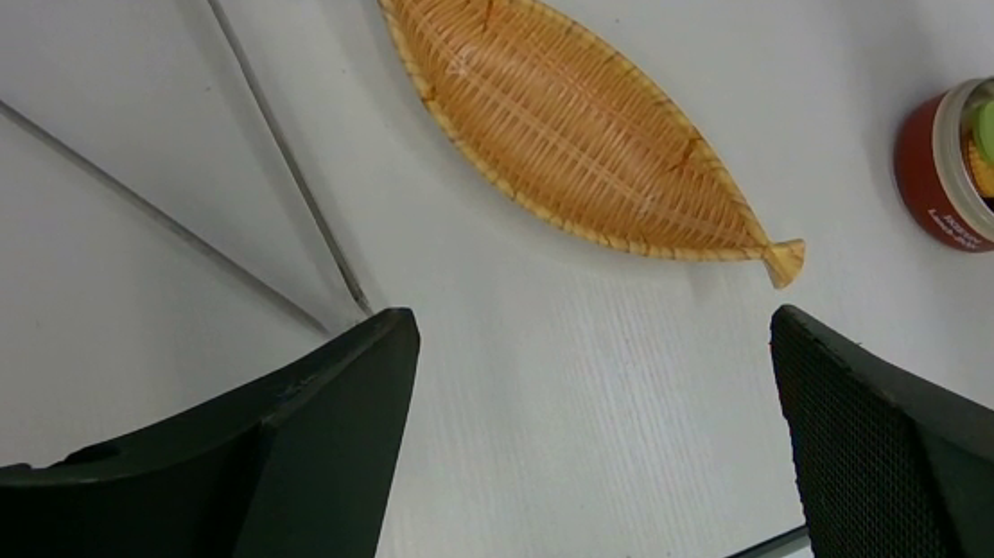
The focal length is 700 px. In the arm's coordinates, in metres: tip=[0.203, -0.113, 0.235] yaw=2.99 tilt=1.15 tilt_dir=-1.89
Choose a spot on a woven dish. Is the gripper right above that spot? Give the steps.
Woven dish: pixel (560, 121)
Where the gripper would land: (441, 373)
Offset right in the picture ≈ 0.058 m
Offset up in the picture ≈ 0.141 m
Picture right, in the arm's axes = (cos(yaw), sin(yaw)) = (cos(2.99), sin(2.99)) = (-0.989, 0.151)
Picture up, in the arm's axes = (-sin(yaw), cos(yaw)) = (-0.151, -0.989)
Move = offset right · picture right + offset up · picture up = 0.058 · (-0.989, 0.151) + 0.141 · (-0.151, -0.989) = (-0.079, -0.131) m
New position = tip + move = (0.203, -0.113) + (-0.079, -0.131) = (0.124, -0.244) m
Distance to move = √((-0.079)² + (-0.131)²) = 0.153 m
Lined up (within 0.02 m)? 0.153 ≥ 0.02, so no
